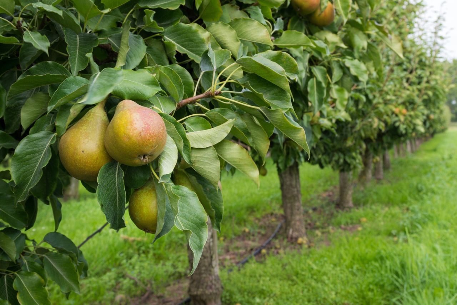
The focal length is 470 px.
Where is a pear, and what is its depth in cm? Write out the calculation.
Position in the image: (86, 145)
Edges: (76, 178), (99, 103)
Apparent size = sqrt((99 - 76)^2 + (178 - 103)^2) = 78 px
Real size: about 9.9 cm
Distance from the camera = focal length * real size / apparent size = 470 * 9.9 / 78 = 59.7 cm
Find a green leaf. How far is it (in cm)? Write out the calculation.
Position in the image: (190, 219)
Edges: (180, 185), (194, 270)
Apparent size = sqrt((194 - 180)^2 + (270 - 185)^2) = 86 px
Real size: about 10.8 cm
Distance from the camera = focal length * real size / apparent size = 470 * 10.8 / 86 = 59.0 cm
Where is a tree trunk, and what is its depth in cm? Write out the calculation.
Position in the image: (292, 203)
Edges: (289, 166), (296, 239)
Apparent size = sqrt((296 - 289)^2 + (239 - 166)^2) = 73 px
Real size: about 50.3 cm
Distance from the camera = focal length * real size / apparent size = 470 * 50.3 / 73 = 323.8 cm
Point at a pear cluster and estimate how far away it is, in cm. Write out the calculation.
Position in the image: (112, 139)
Edges: (59, 155), (163, 123)
Apparent size = sqrt((163 - 59)^2 + (155 - 123)^2) = 109 px
Real size: about 13.6 cm
Distance from the camera = focal length * real size / apparent size = 470 * 13.6 / 109 = 58.6 cm
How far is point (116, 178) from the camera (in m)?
0.601
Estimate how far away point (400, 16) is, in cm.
379.5
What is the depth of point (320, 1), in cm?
110.3
